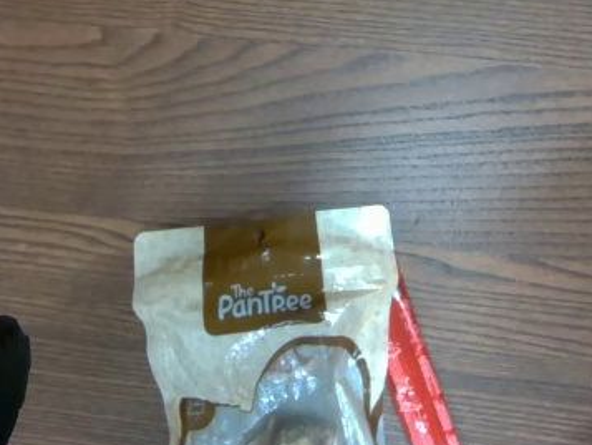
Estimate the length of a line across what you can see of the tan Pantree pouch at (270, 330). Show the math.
Physical size ~ 14.1 cm
Opposite edges: (146, 330), (387, 330)
Apparent size = 387 - 146 = 241 px
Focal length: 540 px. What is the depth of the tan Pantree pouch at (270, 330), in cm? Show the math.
Depth = focal length * physical size / apparent size = 540 * 14.1 / 241 = 31.6 cm
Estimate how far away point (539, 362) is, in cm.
32.5
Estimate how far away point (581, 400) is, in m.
0.32
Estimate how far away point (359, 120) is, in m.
0.34
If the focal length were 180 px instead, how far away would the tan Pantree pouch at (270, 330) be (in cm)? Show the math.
Depth = focal length * physical size / apparent size = 180 * 14.1 / 241 = 10.5 cm
